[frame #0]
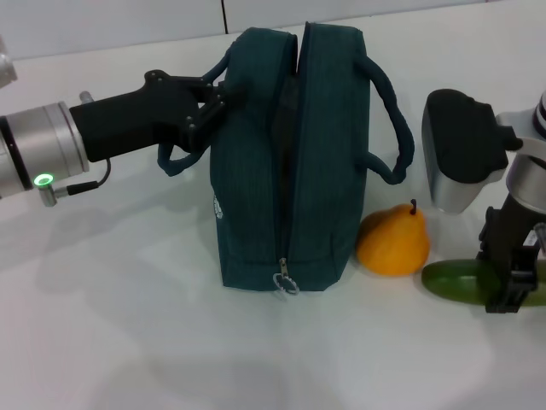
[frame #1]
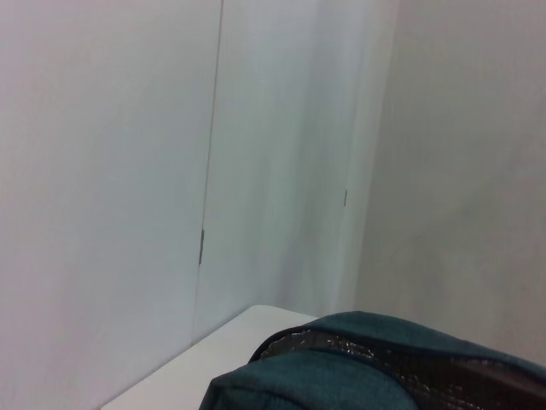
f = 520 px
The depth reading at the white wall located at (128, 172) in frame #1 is 46.1 centimeters.
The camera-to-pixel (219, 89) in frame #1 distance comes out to 58.9 centimeters.
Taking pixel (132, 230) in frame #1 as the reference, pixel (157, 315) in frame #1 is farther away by 7.5 centimeters.
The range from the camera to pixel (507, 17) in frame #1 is 145.6 centimeters.
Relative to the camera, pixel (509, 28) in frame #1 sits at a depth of 145.7 centimeters.
